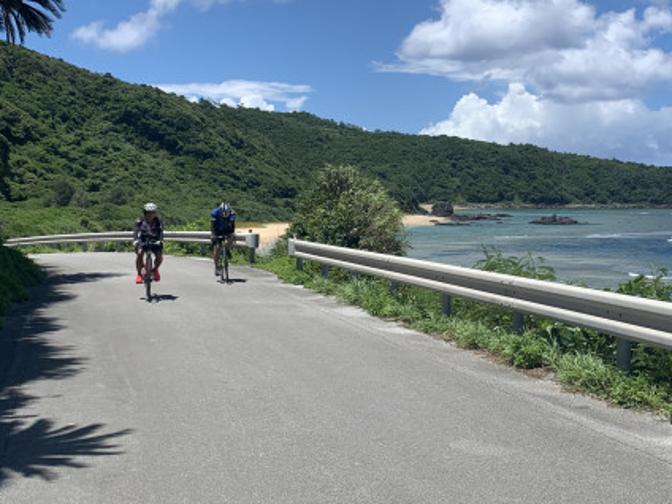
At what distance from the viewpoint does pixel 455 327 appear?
10338mm

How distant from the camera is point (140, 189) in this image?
72751mm

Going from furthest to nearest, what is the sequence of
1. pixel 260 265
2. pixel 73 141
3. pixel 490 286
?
pixel 73 141 → pixel 260 265 → pixel 490 286

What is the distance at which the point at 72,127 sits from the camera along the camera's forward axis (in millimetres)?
81901

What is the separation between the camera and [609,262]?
55154 millimetres

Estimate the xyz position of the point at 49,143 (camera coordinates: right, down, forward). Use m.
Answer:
(-23.12, -9.05, 73.13)

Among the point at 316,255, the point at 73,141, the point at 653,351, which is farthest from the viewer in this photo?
the point at 73,141

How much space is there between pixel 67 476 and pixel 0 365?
428cm

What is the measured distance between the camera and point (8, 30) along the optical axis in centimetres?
2548

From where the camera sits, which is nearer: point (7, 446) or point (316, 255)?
point (7, 446)

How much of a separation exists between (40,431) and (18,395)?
1.43 metres

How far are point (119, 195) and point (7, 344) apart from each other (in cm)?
5563

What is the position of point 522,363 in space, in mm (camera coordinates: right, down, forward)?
(1890, 1132, 8579)

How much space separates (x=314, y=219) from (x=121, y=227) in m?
29.3

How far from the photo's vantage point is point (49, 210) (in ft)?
177

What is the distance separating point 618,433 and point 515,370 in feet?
8.03

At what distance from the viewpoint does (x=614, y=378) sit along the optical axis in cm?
733

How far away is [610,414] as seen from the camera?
21.7 feet

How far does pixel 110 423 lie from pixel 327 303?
756cm

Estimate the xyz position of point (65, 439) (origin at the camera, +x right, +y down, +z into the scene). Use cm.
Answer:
(-190, 133, 658)

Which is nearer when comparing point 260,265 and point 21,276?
point 21,276

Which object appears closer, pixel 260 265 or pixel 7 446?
pixel 7 446

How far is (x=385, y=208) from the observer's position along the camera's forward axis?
22.6m
